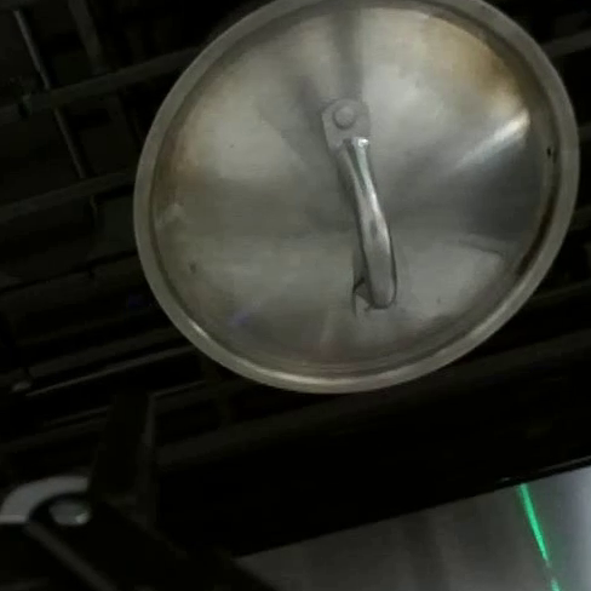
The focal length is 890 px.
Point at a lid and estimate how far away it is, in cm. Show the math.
Location: (360, 165)
Edges: (196, 343), (513, 26)
Size in pixels = √((513 − 196)² + (343 − 26)²) = 448 px
Actual size ≈ 18.8 cm
Distance from the camera = focal length × actual size ÷ size in pixels = 890 × 18.8 ÷ 448 = 37.3 cm
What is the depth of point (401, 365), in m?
0.44
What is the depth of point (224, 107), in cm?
35.9
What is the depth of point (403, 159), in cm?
36.4
